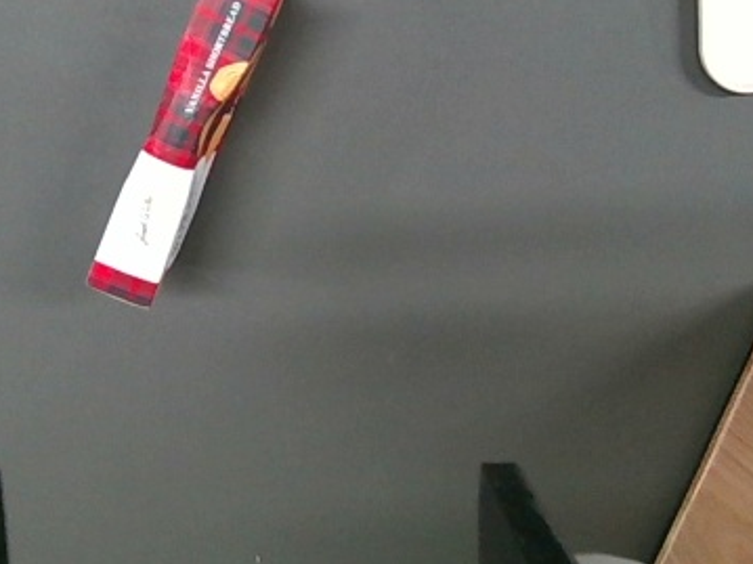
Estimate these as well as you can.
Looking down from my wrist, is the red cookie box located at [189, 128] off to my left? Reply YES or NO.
YES
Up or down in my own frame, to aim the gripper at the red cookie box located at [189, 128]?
up
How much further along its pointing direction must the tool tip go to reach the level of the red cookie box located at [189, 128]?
30.3 centimeters
